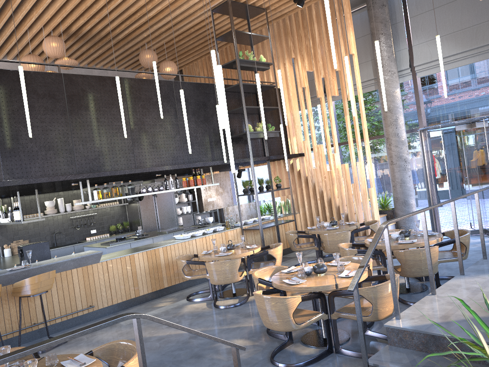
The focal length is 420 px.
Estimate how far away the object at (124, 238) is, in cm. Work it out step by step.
Edge pixels: (115, 239), (130, 237)
Real span: about 36.1 cm
Span in the image = sqrt((130 - 115)^2 + (239 - 237)^2) = 15 px
Depth = focal length * real span / span in the image = 420 * 36.1 / 15 = 1010.8 cm
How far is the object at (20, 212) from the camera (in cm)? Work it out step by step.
Edge pixels: (16, 202), (21, 221)
Real span: about 37.5 cm
Span in the image = sqrt((21 - 16)^2 + (221 - 202)^2) = 20 px
Depth = focal length * real span / span in the image = 420 * 37.5 / 20 = 787.5 cm
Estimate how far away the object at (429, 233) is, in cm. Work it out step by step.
Edge pixels: (419, 233), (438, 233)
Real span: about 28.9 cm
Span in the image = 438 - 419 = 19 px
Depth = focal length * real span / span in the image = 420 * 28.9 / 19 = 638.8 cm
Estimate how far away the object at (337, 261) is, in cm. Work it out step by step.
Edge pixels: (335, 252), (341, 273)
Real span: about 23.8 cm
Span in the image = sqrt((341 - 335)^2 + (273 - 252)^2) = 22 px
Depth = focal length * real span / span in the image = 420 * 23.8 / 22 = 454.4 cm
